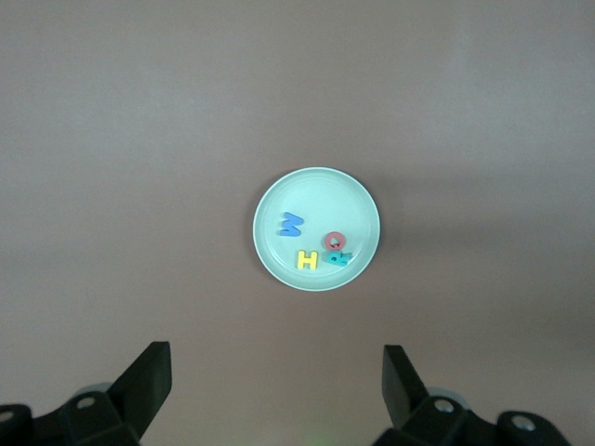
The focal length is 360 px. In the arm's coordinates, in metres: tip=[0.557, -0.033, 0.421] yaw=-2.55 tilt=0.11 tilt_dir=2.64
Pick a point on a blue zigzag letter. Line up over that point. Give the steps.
Blue zigzag letter: at (290, 231)
Going straight down, the gripper lands at: (281, 218)
Offset right in the picture: about 0.014 m
Offset up in the picture: about -0.023 m
Picture right, in the arm's axes = (cos(yaw), sin(yaw)) = (cos(-2.55), sin(-2.55)) = (-0.830, -0.558)
Picture up, in the arm's axes = (-sin(yaw), cos(yaw)) = (0.558, -0.830)
Move = offset right * picture right + offset up * picture up = 0.014 * (-0.830, -0.558) + (-0.023) * (0.558, -0.830) = (-0.024, 0.011) m
Target = tip + move = (0.557, -0.033) + (-0.024, 0.011) = (0.533, -0.022) m
Distance to move = sqrt((-0.024)^2 + 0.011^2) = 0.026 m
Lined up to begin with (within 0.02 m)? 0.026 >= 0.02, so no
